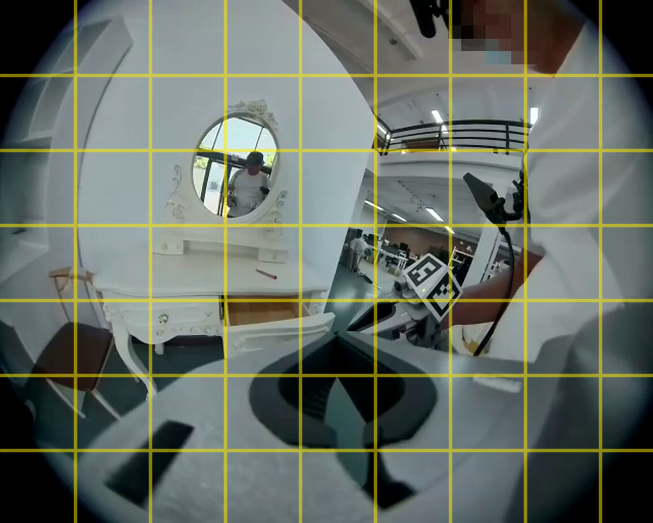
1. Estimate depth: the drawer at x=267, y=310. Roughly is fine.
71 cm.
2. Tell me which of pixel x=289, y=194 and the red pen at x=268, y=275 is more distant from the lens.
Pixel x=289, y=194.
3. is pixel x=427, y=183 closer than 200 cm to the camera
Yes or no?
No.
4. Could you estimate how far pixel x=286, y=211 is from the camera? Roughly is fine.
101 cm.
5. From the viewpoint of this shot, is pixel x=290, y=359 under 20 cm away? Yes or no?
Yes.
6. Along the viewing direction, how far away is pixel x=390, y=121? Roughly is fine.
298 cm.
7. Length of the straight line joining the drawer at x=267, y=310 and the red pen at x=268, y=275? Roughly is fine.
18 cm.
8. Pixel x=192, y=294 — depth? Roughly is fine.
45 cm.
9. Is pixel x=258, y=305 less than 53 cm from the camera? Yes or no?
No.
